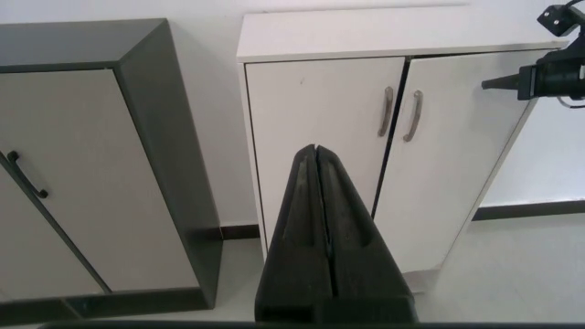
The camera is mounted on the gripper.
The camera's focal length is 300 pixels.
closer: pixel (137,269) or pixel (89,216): pixel (89,216)
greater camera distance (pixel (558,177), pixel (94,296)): pixel (558,177)
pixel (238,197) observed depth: 37.7 in
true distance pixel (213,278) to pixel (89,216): 16.7 in
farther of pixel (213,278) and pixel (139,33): pixel (213,278)
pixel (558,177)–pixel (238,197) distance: 42.5 in
